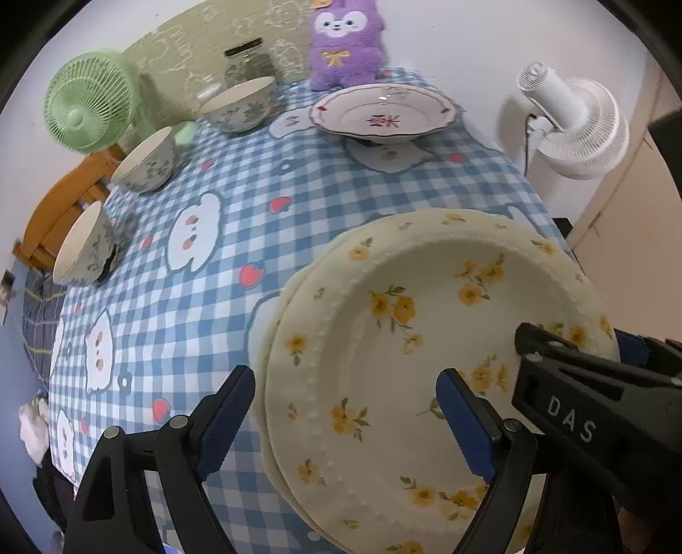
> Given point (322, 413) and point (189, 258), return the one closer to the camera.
Point (322, 413).
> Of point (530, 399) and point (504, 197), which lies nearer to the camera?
Point (530, 399).
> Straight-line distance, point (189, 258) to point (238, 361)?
127 millimeters.
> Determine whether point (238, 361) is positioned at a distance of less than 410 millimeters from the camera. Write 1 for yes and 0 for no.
1
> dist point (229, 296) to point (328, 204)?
117 millimeters.
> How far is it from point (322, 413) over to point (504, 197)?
238 millimeters.
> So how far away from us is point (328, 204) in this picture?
225 millimeters.
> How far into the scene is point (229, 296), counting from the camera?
199 millimeters.
